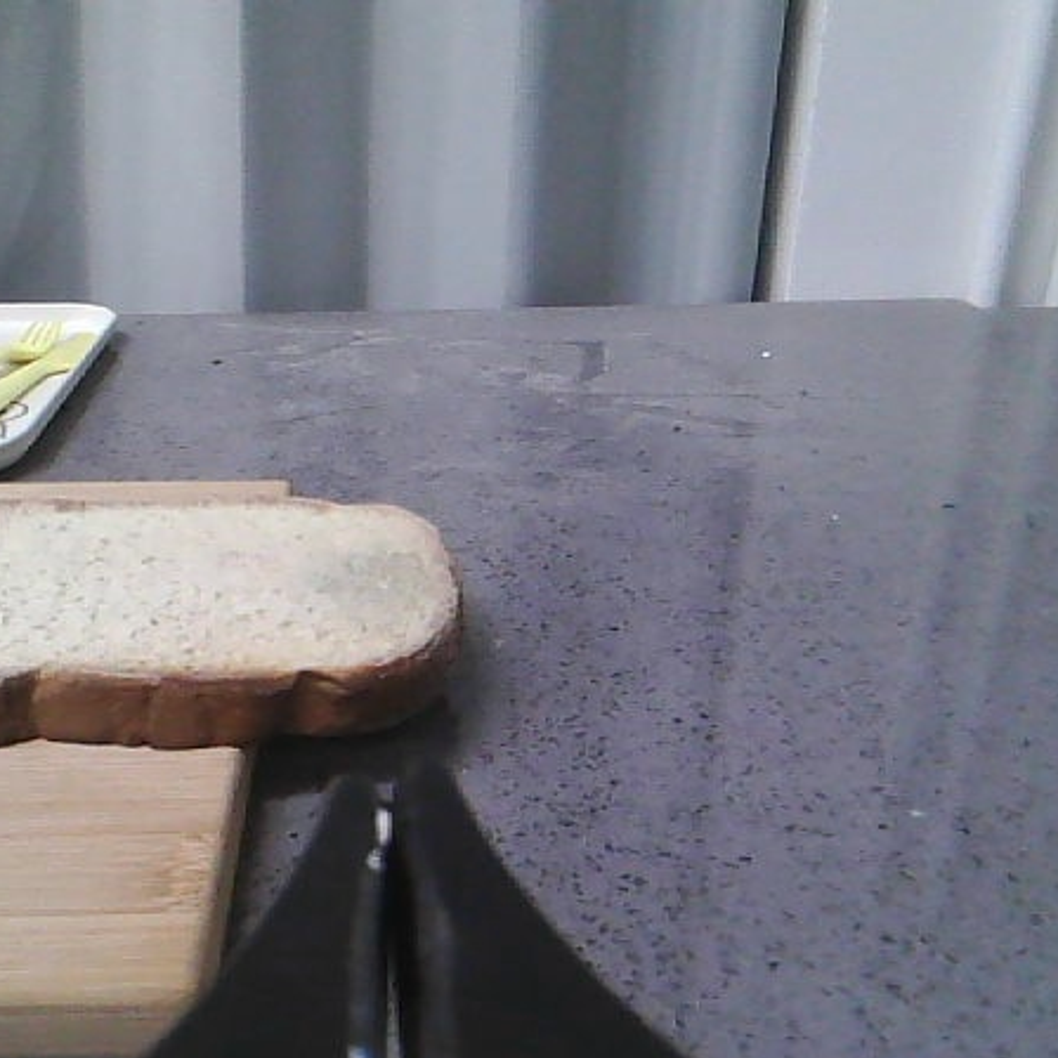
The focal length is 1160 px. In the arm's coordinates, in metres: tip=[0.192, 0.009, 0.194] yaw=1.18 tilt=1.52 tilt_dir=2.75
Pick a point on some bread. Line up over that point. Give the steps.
Bread: pixel (95, 624)
Where the gripper would land: below the image
Gap right in the image ≈ -0.076 m
Gap up in the image ≈ 0.158 m
Image right, in the arm's axes = (cos(yaw), sin(yaw)) = (cos(1.18), sin(1.18)) = (0.381, 0.925)
Image up, in the arm's axes = (-sin(yaw), cos(yaw)) = (-0.925, 0.381)
Move = gap right × image right + gap up × image up = -0.076 × (0.381, 0.925) + 0.158 × (-0.925, 0.381) = (-0.175, -0.010) m
Target = tip + move = (0.192, 0.009) + (-0.175, -0.010) = (0.017, -0.001) m
Length of the move = √((-0.175)² + (-0.010)²) = 0.175 m
Lined up before the move (within 0.02 m)? 0.175 ≥ 0.02, so no
